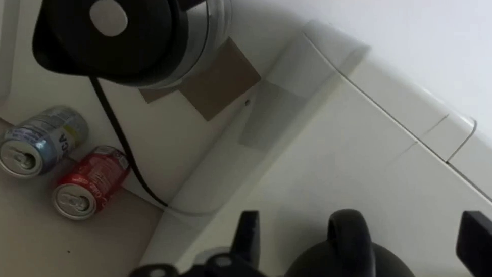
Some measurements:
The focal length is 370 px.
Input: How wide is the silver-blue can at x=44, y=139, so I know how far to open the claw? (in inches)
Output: 3 inches
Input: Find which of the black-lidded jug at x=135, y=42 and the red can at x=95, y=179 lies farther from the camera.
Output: The red can
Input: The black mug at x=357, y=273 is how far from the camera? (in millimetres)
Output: 208 millimetres
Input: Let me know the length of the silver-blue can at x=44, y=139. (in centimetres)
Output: 13 centimetres
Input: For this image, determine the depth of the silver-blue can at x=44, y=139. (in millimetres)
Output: 460 millimetres
